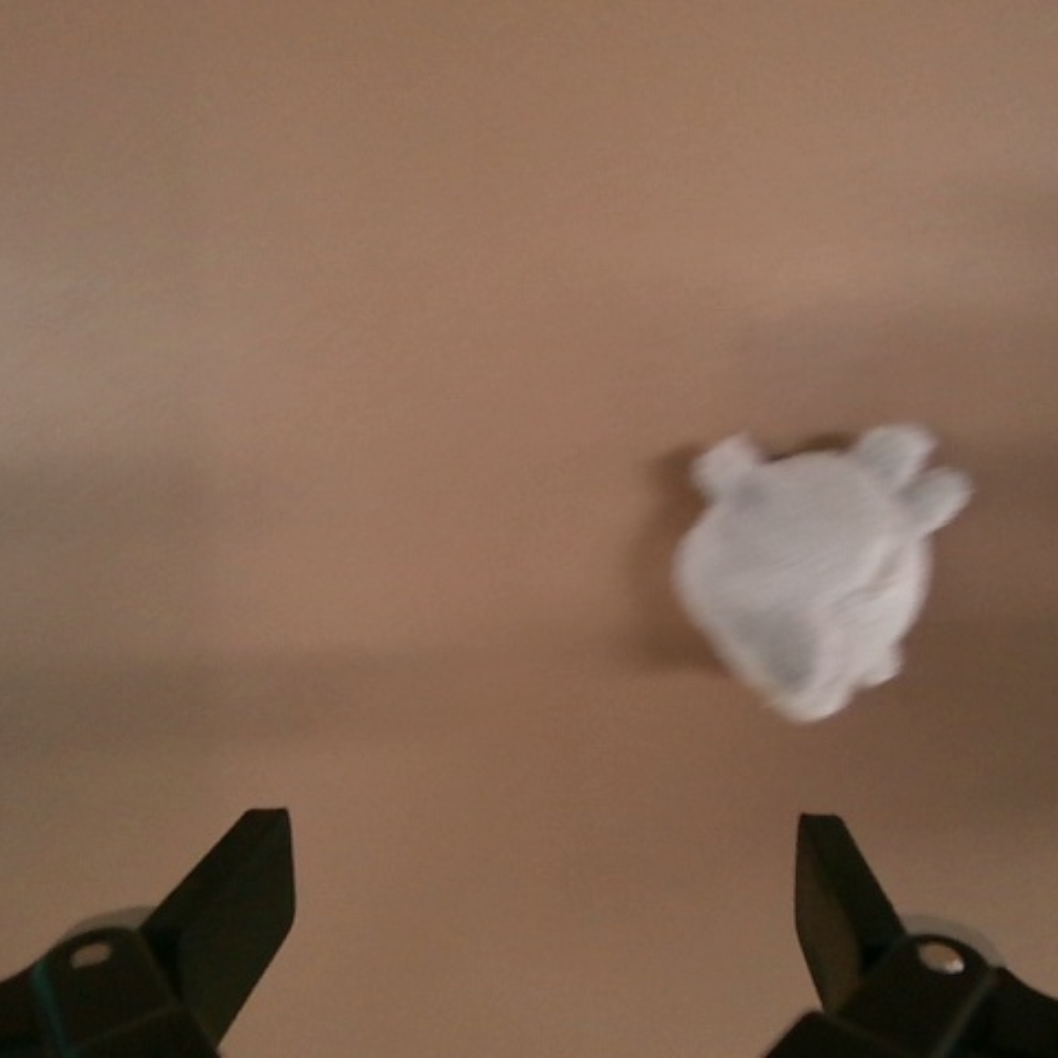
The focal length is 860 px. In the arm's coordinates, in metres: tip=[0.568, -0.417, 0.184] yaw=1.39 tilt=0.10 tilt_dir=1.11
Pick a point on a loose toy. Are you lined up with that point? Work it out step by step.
Loose toy: pixel (807, 569)
Spot straight below the gripper: (528, 638)
Gap right in the picture ≈ 0.096 m
Gap up in the picture ≈ 0.034 m
Picture right, in the arm's axes = (cos(yaw), sin(yaw)) = (cos(1.39), sin(1.39)) = (0.180, 0.984)
Picture up, in the arm's axes = (-sin(yaw), cos(yaw)) = (-0.984, 0.180)
Move = gap right × picture right + gap up × picture up = 0.096 × (0.180, 0.984) + 0.034 × (-0.984, 0.180) = (-0.016, 0.101) m
Target = tip + move = (0.568, -0.417) + (-0.016, 0.101) = (0.552, -0.316) m
Distance to move = √((-0.016)² + 0.101²) = 0.102 m
Lined up (within 0.02 m)? 0.102 ≥ 0.02, so no
